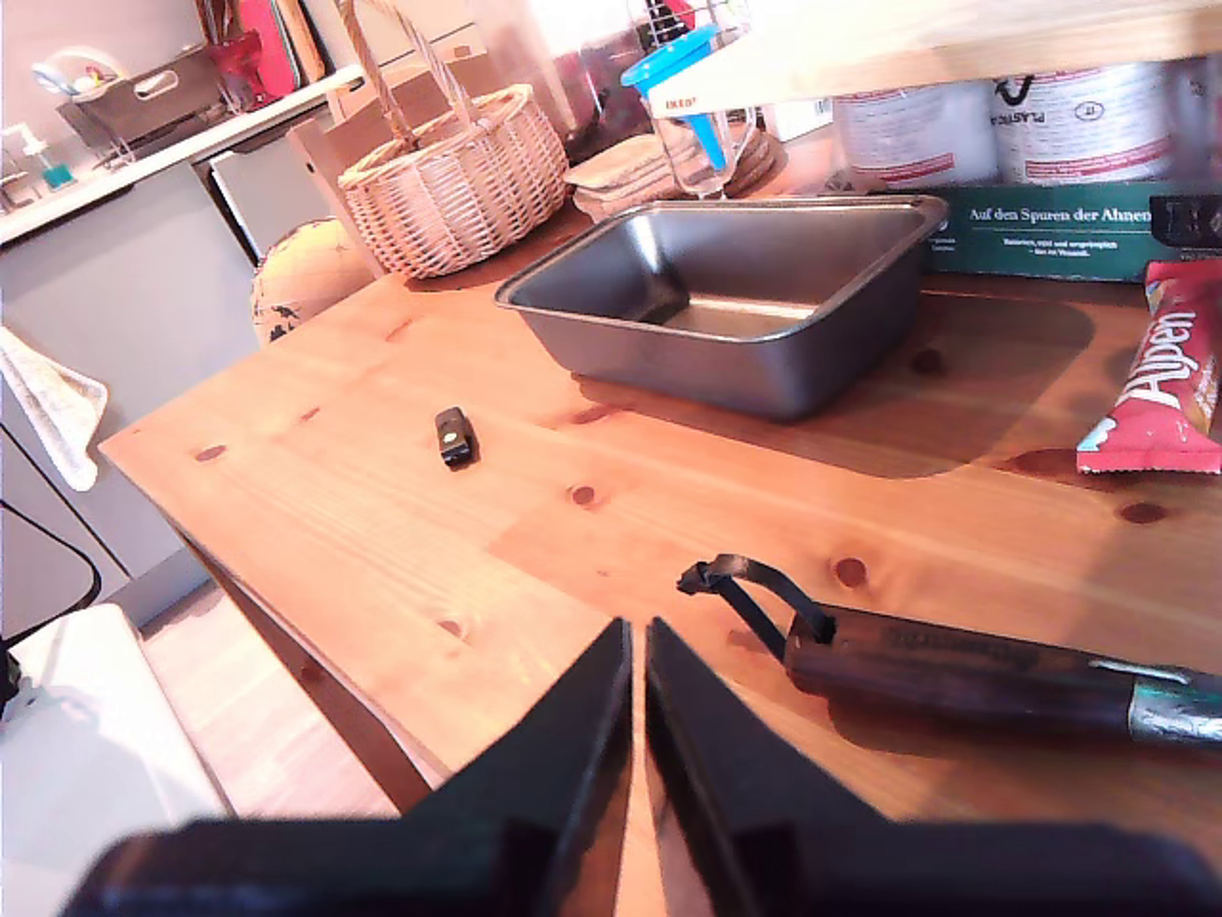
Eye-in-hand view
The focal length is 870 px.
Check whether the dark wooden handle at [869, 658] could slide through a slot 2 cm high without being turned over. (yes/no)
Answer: no
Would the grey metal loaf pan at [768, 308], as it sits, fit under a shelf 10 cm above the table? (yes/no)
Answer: yes
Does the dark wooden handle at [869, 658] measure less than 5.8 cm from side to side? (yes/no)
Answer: yes
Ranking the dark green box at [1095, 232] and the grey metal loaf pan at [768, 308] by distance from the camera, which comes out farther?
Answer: the grey metal loaf pan
